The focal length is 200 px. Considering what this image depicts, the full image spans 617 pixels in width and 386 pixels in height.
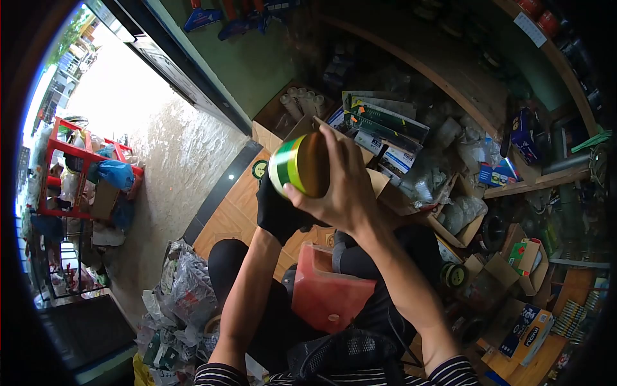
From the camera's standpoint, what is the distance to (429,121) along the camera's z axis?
70.3cm

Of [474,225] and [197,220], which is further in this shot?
[197,220]

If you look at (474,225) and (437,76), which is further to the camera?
(474,225)

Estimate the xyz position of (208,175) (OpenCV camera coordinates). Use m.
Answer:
(-0.665, -0.138, 1.049)

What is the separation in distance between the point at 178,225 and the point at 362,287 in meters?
1.129

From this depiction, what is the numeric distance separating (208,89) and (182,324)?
123.4cm

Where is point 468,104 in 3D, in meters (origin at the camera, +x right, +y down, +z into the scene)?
(0.443, -0.279, 0.412)

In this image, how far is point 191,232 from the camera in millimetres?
973

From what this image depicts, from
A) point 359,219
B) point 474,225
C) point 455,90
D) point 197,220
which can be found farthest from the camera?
point 197,220

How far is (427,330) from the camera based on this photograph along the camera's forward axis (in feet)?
0.842

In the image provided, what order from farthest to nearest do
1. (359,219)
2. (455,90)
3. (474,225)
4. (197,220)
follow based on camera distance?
(197,220) → (474,225) → (455,90) → (359,219)

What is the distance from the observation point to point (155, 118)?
112.8cm

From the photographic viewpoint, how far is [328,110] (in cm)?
81.1

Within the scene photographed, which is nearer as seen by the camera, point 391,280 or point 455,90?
point 391,280

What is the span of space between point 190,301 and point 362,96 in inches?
44.36

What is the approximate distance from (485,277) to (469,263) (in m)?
0.147

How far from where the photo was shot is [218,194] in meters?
0.996

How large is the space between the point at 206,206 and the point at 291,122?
65.6 cm

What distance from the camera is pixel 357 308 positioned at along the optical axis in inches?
19.77

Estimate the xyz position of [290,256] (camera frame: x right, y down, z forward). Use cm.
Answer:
(-14.2, 28.8, 95.0)

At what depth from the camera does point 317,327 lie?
0.494 meters

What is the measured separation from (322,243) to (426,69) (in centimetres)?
84.6

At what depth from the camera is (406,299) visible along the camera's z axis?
0.278 m
